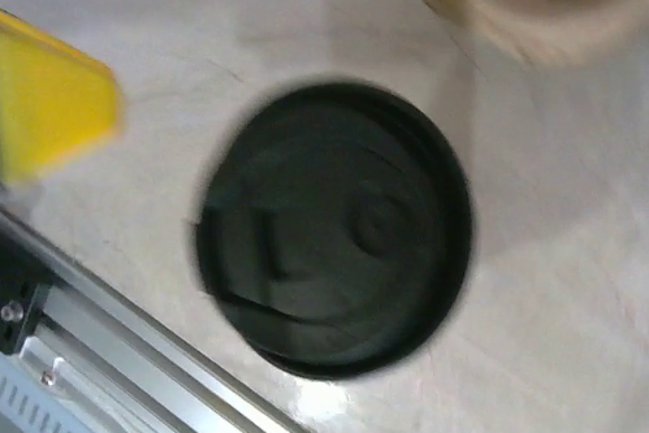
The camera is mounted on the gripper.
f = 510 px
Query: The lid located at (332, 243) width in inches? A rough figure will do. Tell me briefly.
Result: 3 inches wide.
